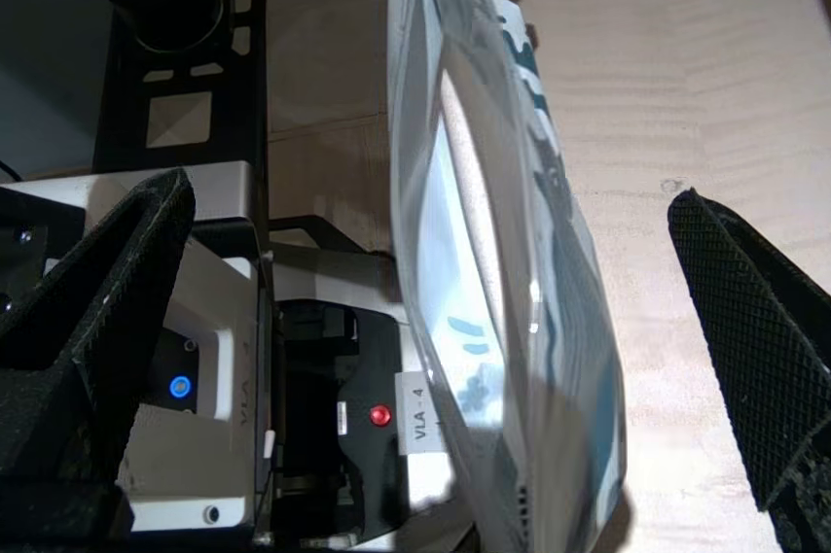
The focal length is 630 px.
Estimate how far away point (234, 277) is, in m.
0.46
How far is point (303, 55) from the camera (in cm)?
132.0
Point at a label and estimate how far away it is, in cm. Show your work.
Location: (419, 419)
Edge pixels: (416, 371), (422, 453)
Apparent span = sqrt((422 - 416)^2 + (453 - 371)^2) = 82 px
Actual span: about 9.9 cm
Distance = focal length * actual span / apparent span = 630 * 9.9 / 82 = 76.1 cm
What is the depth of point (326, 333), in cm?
88.4
